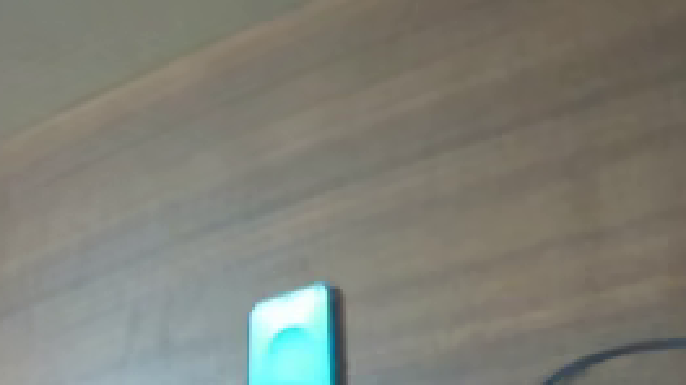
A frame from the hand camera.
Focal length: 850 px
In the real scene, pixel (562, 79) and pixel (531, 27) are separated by 6 centimetres, point to point.
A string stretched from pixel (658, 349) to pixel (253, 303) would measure 29 centimetres.
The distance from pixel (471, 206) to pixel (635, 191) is 11 centimetres.
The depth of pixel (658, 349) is 48 centimetres.
